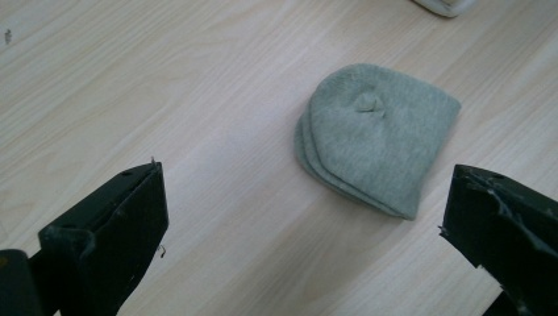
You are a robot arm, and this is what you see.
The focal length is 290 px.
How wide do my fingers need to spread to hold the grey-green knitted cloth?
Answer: 76 mm.
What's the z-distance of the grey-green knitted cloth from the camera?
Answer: 169 mm.
